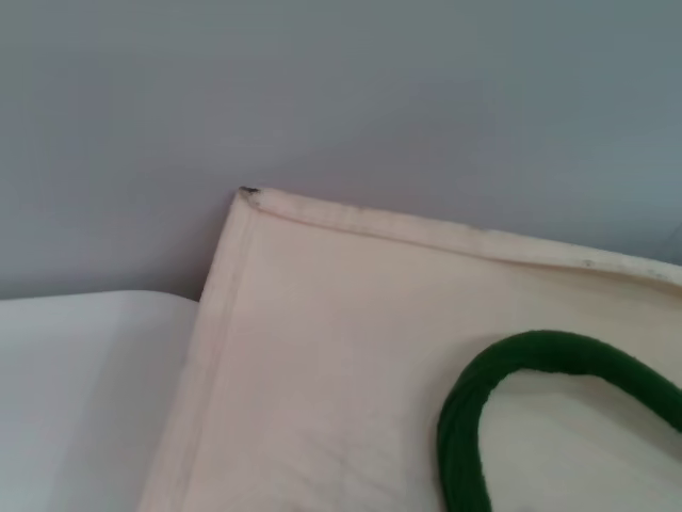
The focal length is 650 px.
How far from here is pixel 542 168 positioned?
22.7 centimetres

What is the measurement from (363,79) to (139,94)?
6.3 cm

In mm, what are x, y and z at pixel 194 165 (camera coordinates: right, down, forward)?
(-44, -29, 204)

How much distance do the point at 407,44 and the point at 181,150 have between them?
0.074 metres

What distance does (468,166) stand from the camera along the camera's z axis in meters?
0.221

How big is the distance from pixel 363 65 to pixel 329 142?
2.9 cm

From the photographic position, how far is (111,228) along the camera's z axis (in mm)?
220

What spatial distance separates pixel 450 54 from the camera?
18.6 cm

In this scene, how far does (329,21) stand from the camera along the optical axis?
0.172 metres

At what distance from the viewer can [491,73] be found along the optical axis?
193 millimetres

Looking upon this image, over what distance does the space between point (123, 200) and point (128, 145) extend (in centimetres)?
2.3

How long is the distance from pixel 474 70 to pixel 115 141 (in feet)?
0.352

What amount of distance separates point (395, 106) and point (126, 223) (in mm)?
98

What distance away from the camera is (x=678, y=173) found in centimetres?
23.8

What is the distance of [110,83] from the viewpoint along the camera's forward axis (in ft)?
0.582

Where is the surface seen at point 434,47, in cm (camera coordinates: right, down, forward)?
(2.8, -5.9, 18.3)

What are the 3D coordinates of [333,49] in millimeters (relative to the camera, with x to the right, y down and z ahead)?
(0, -57, 179)

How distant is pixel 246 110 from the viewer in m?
0.190
